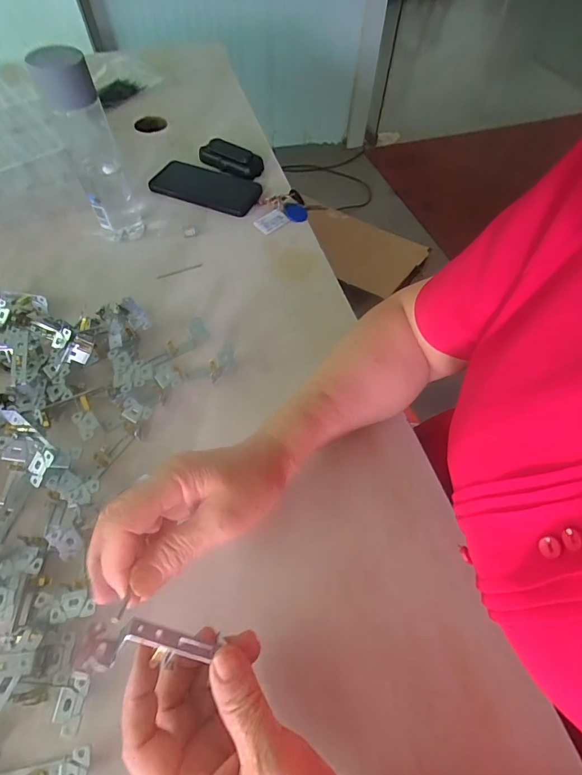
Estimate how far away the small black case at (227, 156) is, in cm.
61.8
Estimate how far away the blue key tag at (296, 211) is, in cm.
57.5
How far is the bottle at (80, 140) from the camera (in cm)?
45.1
